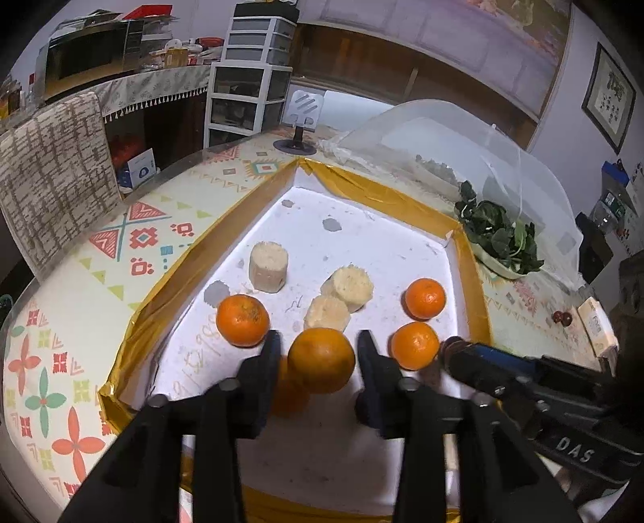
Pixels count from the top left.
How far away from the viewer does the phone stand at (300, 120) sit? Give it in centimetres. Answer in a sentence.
The phone stand at (300, 120) lies at roughly 36.7 cm from the camera.

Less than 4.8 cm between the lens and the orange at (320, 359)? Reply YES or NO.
NO.

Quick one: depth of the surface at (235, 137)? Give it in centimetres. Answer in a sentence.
In this image, the depth of the surface at (235, 137) is roughly 122.7 cm.

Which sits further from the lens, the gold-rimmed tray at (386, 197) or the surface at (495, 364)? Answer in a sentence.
Of the surface at (495, 364) and the gold-rimmed tray at (386, 197), the one sitting further away is the gold-rimmed tray at (386, 197).

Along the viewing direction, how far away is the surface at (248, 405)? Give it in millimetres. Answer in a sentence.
Measured from the camera, the surface at (248, 405) is 71 mm away.

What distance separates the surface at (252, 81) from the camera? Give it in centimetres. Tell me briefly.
The surface at (252, 81) sits 98.0 cm from the camera.

